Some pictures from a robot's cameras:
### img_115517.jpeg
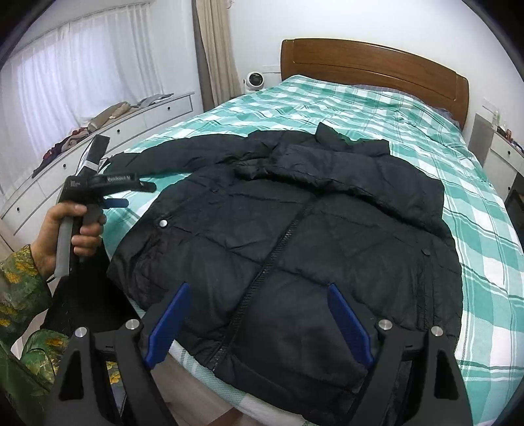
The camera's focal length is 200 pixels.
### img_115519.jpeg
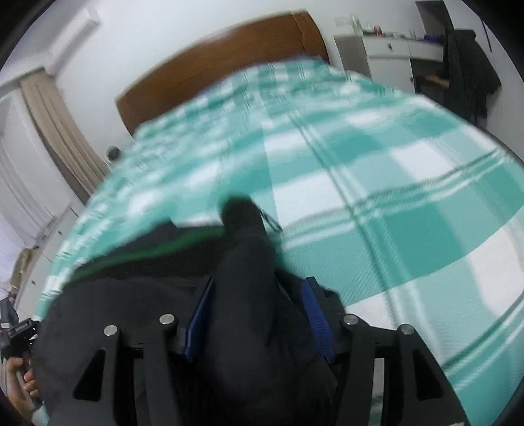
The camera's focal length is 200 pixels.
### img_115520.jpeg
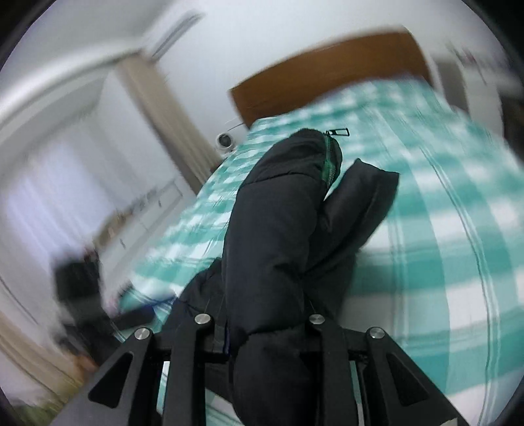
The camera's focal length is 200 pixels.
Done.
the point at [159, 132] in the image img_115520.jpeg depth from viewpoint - 1972 mm
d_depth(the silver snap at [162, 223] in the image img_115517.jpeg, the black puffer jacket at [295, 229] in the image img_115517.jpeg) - 65 mm
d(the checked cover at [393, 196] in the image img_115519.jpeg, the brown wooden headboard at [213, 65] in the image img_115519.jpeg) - 1693 mm
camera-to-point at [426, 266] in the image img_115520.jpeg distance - 250 mm
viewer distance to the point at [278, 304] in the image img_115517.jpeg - 180 mm
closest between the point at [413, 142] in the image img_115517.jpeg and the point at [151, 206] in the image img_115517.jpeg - the point at [151, 206] in the image img_115517.jpeg
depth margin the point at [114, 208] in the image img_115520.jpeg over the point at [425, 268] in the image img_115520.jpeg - 1862 mm
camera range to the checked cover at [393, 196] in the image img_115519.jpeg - 181 mm
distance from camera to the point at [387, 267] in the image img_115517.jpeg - 198 mm
